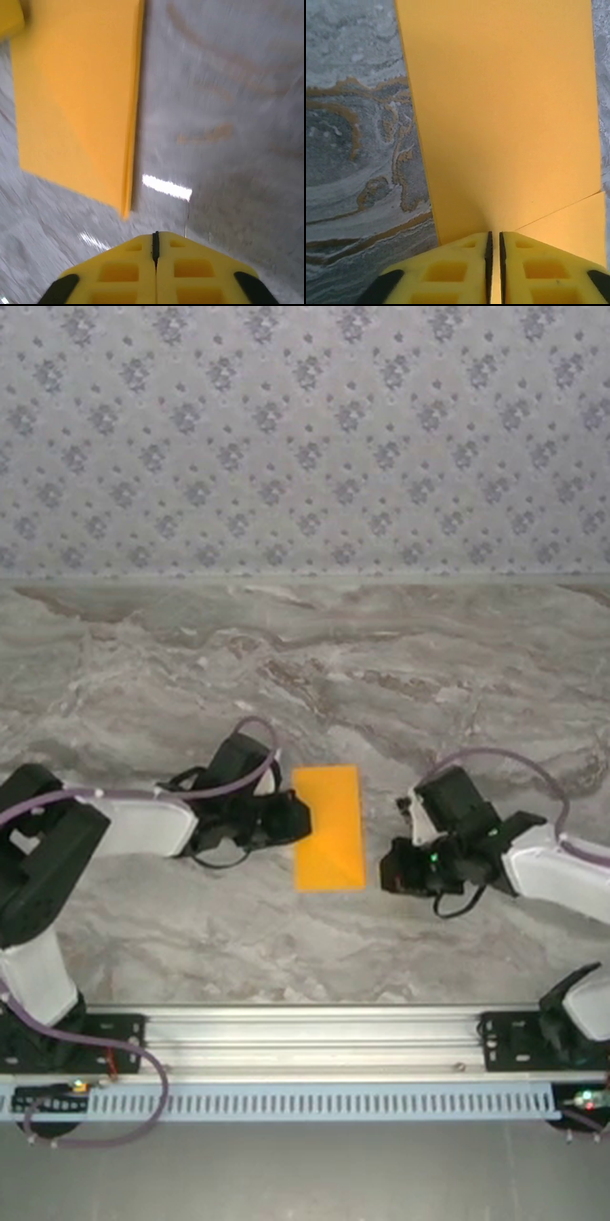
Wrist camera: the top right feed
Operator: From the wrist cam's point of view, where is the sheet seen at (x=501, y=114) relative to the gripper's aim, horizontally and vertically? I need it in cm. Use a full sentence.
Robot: For the TCP to aim directly at the sheet seen at (x=501, y=114), the required in-plane correction is 0.2 centimeters right and 4.4 centimeters up.
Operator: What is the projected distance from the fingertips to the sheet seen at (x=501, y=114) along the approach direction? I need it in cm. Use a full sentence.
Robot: The fingertips would draw even with the sheet seen at (x=501, y=114) after a forward move of 2.3 centimeters.
